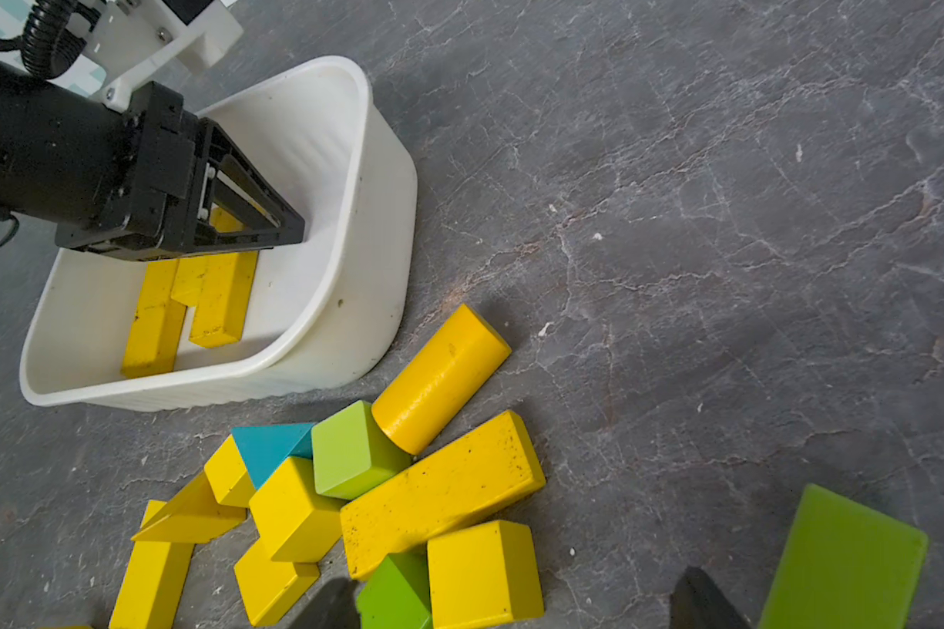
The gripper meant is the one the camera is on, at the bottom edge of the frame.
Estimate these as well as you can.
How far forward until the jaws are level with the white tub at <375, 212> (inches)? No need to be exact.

about 7 inches

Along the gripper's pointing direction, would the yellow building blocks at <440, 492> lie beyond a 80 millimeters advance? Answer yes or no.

yes

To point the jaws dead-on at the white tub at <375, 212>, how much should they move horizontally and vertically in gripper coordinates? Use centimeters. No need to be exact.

left: 6 centimeters / up: 2 centimeters

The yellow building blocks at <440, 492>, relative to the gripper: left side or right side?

left

